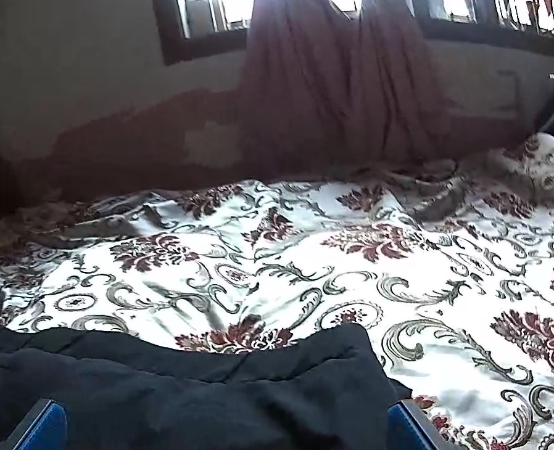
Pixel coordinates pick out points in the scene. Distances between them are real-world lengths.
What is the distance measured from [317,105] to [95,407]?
1107 mm

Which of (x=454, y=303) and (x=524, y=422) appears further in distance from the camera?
(x=454, y=303)

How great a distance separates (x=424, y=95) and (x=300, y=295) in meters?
0.910

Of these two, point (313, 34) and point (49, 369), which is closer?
point (49, 369)

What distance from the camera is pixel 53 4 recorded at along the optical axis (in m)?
1.132

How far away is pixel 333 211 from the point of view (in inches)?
36.52

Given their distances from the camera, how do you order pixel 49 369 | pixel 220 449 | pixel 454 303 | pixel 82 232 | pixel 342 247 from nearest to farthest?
pixel 220 449 < pixel 49 369 < pixel 454 303 < pixel 342 247 < pixel 82 232

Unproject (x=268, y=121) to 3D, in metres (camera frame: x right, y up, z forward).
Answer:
(-0.020, 0.344, 1.227)

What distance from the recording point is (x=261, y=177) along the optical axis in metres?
1.314

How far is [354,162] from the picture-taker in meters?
1.226

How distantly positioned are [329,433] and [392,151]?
1.100m

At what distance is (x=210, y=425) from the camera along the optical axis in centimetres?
23.1

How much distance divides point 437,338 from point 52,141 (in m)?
1.514

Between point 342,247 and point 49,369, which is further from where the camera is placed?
point 342,247

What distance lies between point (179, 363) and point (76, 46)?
1.380 metres

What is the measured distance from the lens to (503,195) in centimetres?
95.7

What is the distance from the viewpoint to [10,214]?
4.268 ft

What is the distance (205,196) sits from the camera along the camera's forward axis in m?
1.047

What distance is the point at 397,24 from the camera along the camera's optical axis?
41.87 inches

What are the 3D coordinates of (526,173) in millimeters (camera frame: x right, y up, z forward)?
(731, 184, 933)

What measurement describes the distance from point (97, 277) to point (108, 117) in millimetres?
895

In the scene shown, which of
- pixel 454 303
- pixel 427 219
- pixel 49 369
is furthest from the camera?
pixel 427 219

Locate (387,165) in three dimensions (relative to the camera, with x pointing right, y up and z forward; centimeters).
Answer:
(35.1, 19.7, 117.1)
